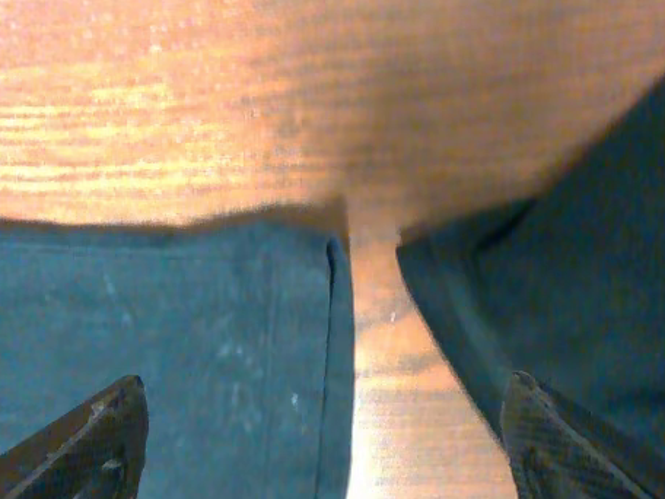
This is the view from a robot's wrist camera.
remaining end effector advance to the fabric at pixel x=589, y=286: 7.7 cm
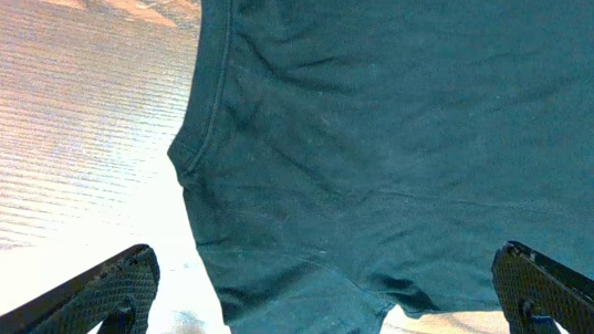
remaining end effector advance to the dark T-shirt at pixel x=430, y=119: 21.2 cm
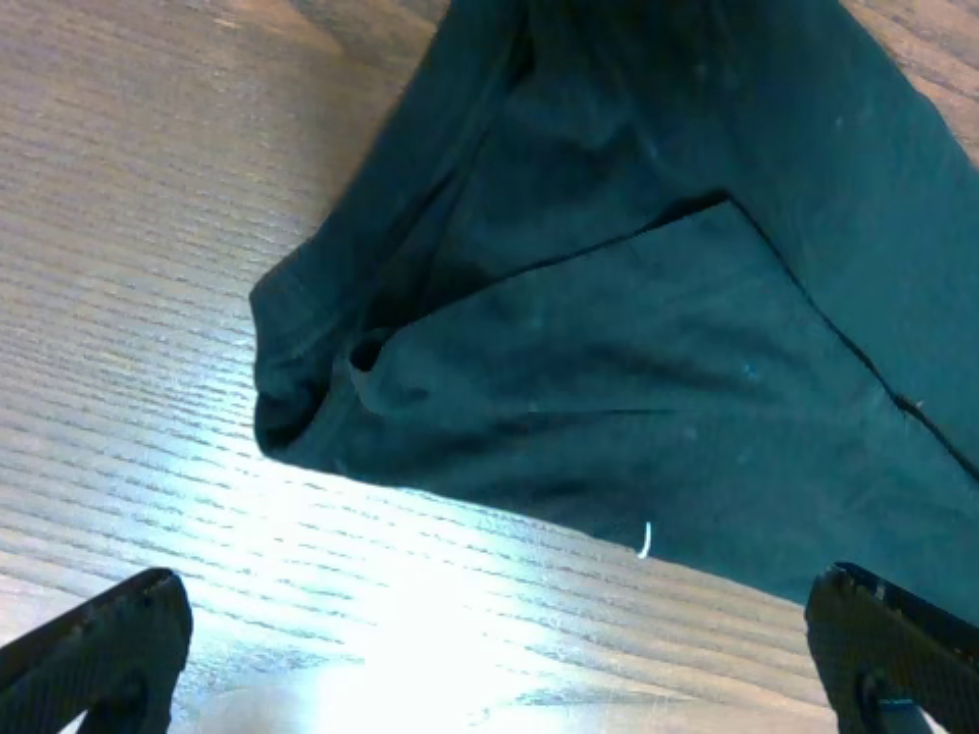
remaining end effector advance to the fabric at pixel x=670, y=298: 12.6 cm
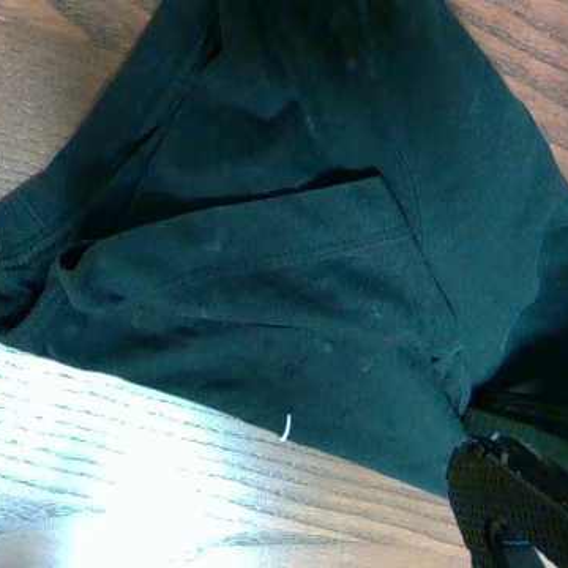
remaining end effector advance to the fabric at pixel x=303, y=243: 11.1 cm
